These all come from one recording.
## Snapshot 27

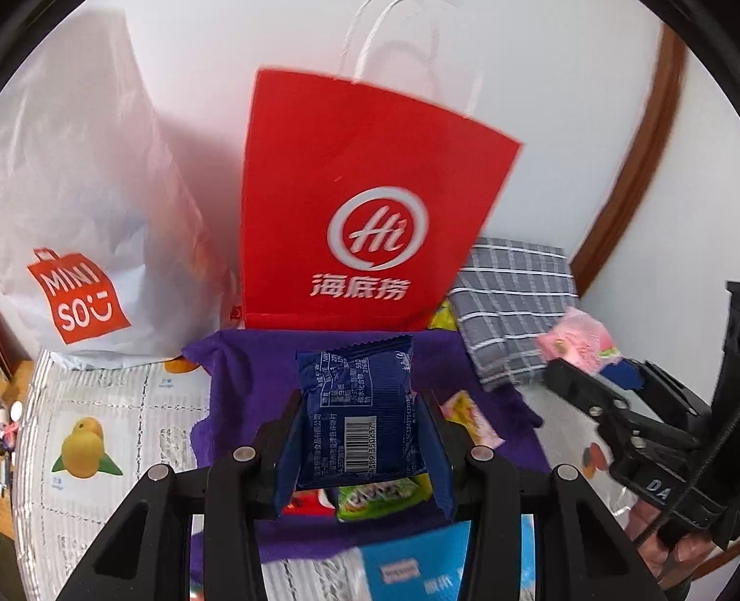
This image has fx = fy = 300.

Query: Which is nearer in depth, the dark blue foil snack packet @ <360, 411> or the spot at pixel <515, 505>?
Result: spot at pixel <515, 505>
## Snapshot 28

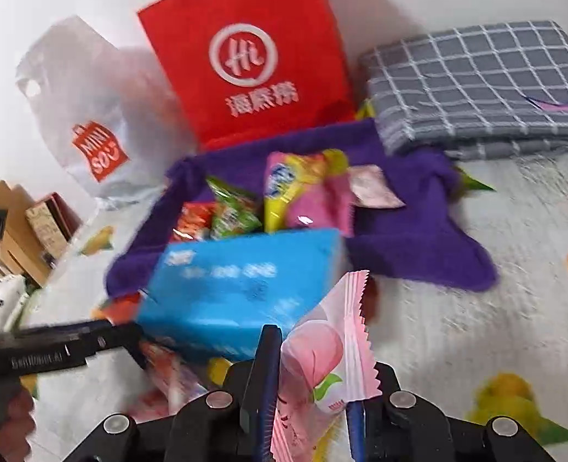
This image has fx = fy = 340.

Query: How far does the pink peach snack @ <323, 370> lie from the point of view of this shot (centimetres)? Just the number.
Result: 10
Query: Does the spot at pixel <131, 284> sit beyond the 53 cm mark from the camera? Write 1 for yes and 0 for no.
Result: 0
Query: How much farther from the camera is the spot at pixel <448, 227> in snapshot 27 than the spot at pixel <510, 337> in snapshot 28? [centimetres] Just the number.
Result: 8
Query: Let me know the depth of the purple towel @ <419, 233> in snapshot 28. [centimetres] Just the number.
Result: 24
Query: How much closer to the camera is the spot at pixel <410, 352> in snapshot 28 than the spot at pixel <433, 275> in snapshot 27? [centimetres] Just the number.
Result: 10
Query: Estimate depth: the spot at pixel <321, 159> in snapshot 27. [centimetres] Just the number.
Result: 19
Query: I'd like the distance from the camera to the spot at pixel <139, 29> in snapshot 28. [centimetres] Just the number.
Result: 48
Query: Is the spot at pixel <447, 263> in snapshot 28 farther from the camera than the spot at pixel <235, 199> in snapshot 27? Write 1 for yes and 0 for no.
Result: 0
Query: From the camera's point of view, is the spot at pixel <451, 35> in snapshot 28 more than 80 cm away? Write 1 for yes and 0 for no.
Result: 0
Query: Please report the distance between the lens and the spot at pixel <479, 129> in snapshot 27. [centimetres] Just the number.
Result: 20
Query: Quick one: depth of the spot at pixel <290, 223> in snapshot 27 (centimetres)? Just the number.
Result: 22
